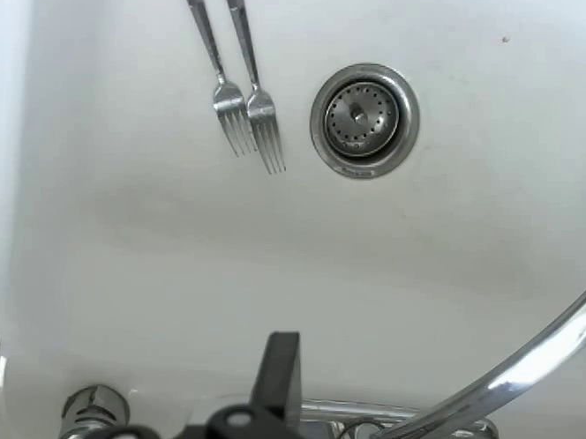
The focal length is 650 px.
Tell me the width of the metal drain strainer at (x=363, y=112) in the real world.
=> 0.076m
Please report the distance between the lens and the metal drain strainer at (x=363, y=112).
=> 0.655m
